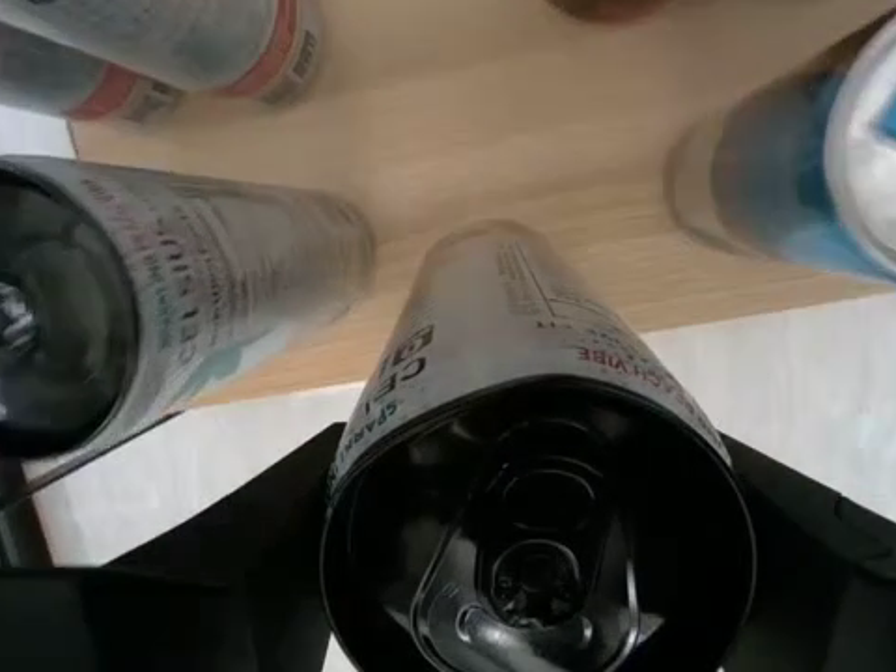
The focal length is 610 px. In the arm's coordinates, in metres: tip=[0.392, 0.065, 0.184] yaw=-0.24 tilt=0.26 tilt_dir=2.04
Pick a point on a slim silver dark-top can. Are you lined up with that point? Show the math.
Slim silver dark-top can: at (532, 465)
Going straight down, the gripper lands at: (499, 448)
Offset right in the image ≈ 0.006 m
Offset up in the image ≈ 0.009 m, ignoring height (the point only appears below the landing spot because of the viewpoint)
Image right, in the arm's axes = (cos(yaw), sin(yaw)) = (cos(-0.24), sin(-0.24)) = (0.971, -0.238)
Image up, in the arm's axes = (-sin(yaw), cos(yaw)) = (0.238, 0.971)
Move = offset right * image right + offset up * image up = 0.006 * (0.971, -0.238) + 0.009 * (0.238, 0.971) = (0.008, 0.007) m
New position = tip + move = (0.392, 0.065) + (0.008, 0.007) = (0.400, 0.072) m
Distance to move = sqrt(0.008^2 + 0.007^2) = 0.011 m
Lined up (within 0.02 m)? 0.011 < 0.02, so yes
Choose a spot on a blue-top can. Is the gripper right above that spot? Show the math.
Blue-top can: at (887, 139)
Going straight down, the gripper lands at: (499, 448)
Offset right in the image ≈ 0.066 m
Offset up in the image ≈ 0.054 m
Image right, in the arm's axes = (cos(yaw), sin(yaw)) = (cos(-0.24), sin(-0.24)) = (0.971, -0.238)
Image up, in the arm's axes = (-sin(yaw), cos(yaw)) = (0.238, 0.971)
Move = offset right * image right + offset up * image up = 0.066 * (0.971, -0.238) + 0.054 * (0.238, 0.971) = (0.077, 0.037) m
New position = tip + move = (0.392, 0.065) + (0.077, 0.037) = (0.469, 0.102) m
Distance to move = sqrt(0.077^2 + 0.037^2) = 0.085 m
Lined up (within 0.02 m)? 0.085 >= 0.02, so no
